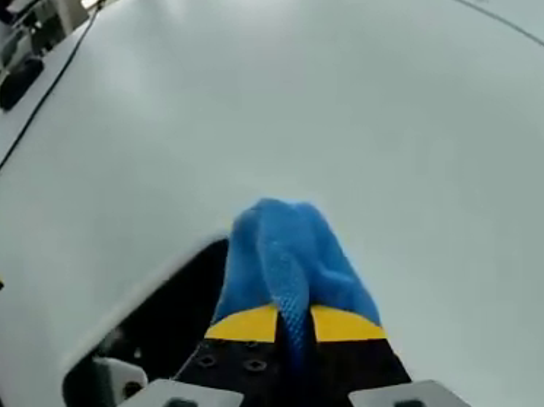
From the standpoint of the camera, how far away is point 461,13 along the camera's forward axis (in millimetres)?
216

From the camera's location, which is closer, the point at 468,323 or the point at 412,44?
the point at 468,323

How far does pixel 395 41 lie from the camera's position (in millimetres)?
210

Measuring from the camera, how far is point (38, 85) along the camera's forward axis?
32.5 centimetres

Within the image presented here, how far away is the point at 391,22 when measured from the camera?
22.3cm

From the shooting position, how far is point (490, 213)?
0.452 feet

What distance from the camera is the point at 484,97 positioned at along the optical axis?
0.17 metres

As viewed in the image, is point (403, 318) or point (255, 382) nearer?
point (255, 382)

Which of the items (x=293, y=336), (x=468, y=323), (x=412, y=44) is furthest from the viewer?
(x=412, y=44)

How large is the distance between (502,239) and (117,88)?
12.95 inches

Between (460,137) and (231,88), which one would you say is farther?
(231,88)

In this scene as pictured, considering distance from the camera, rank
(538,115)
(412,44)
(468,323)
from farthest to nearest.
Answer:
(412,44) → (538,115) → (468,323)

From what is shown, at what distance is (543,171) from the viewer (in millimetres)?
137

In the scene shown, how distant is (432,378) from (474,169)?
0.12 meters

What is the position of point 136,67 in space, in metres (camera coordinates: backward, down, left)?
(-0.266, -0.133, 0.138)

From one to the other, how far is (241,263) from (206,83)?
161 mm

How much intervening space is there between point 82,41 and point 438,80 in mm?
466

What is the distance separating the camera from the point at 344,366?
2.88 inches

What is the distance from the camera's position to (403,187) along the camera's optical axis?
0.514ft

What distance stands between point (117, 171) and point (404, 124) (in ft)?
0.66

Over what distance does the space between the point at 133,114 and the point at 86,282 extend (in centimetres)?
14.0

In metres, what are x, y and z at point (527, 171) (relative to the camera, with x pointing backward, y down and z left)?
(-0.141, -0.015, -0.157)

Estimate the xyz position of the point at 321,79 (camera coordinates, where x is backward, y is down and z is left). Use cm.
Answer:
(-20.4, -8.8, -3.5)
